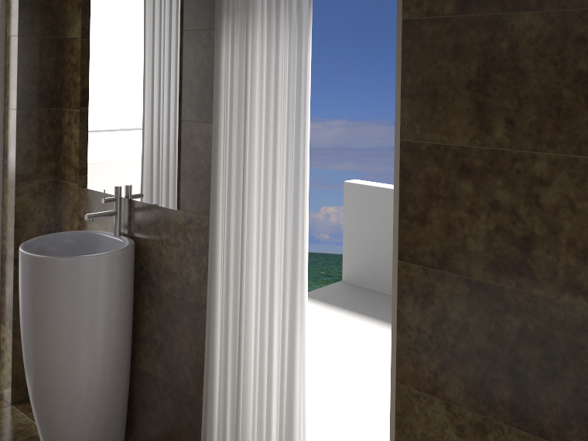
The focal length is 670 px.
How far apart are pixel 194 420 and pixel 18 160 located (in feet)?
4.84

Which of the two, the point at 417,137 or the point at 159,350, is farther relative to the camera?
the point at 159,350

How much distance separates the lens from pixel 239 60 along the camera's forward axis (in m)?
2.32

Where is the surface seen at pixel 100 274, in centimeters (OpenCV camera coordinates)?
(-75, 20, 272)

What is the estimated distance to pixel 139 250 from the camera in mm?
2960

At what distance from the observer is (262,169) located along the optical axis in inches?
92.4

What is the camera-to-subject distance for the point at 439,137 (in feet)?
6.16

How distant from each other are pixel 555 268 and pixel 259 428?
1.23 meters

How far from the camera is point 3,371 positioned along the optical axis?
353cm

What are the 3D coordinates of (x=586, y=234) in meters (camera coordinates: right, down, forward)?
(0.70, 0.03, 1.65)

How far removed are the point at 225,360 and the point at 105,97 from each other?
4.21ft

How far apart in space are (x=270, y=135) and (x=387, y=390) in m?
1.97

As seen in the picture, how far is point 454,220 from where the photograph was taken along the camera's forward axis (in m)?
1.89

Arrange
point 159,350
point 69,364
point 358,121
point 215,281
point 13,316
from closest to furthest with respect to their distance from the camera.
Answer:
point 215,281, point 69,364, point 159,350, point 13,316, point 358,121

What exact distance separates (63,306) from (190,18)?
121 centimetres

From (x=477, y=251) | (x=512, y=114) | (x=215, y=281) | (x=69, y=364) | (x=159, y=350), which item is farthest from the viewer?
(x=159, y=350)

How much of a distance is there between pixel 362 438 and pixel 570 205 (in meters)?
1.97

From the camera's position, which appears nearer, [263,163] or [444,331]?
[444,331]

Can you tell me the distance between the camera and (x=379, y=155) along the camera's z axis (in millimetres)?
16539

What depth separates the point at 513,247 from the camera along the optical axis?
5.86 feet

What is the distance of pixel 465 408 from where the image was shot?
6.46 ft

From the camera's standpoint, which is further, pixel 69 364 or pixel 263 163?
pixel 69 364

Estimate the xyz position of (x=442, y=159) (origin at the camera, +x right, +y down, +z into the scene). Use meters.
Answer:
(0.42, -0.17, 1.88)
